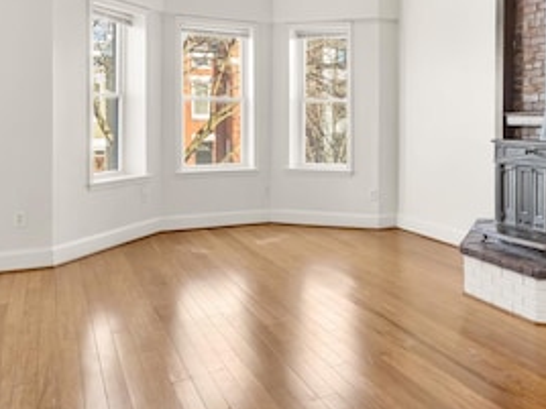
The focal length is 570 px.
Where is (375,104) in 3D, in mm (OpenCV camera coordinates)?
(1124, -1084, 6016)

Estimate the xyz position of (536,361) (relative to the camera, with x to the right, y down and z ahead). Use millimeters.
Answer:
(1367, 815, 2861)

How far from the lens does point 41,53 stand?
199 inches

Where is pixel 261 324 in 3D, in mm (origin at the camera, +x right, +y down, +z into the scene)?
(-26, 694, 3639)

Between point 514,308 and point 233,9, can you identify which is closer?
point 514,308

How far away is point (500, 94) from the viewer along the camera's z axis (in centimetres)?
460

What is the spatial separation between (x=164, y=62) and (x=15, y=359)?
3.60 m

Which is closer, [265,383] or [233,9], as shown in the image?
[265,383]

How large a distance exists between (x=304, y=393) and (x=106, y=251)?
346cm

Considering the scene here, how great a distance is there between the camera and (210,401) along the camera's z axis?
275 centimetres

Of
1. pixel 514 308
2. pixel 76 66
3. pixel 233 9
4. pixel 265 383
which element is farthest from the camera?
pixel 233 9

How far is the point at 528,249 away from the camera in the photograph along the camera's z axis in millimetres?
3668

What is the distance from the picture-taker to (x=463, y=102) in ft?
16.9

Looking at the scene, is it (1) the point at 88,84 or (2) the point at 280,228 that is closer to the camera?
(1) the point at 88,84

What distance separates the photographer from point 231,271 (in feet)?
15.9

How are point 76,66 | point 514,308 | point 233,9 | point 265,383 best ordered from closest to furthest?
1. point 265,383
2. point 514,308
3. point 76,66
4. point 233,9

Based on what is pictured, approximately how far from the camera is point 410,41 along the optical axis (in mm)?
5792

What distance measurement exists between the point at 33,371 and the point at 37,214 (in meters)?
2.26

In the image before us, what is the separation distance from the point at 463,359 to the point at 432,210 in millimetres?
2879

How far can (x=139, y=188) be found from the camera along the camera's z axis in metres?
6.14

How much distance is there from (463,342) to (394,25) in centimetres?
389

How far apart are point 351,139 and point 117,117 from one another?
240cm

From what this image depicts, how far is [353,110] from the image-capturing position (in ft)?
20.3
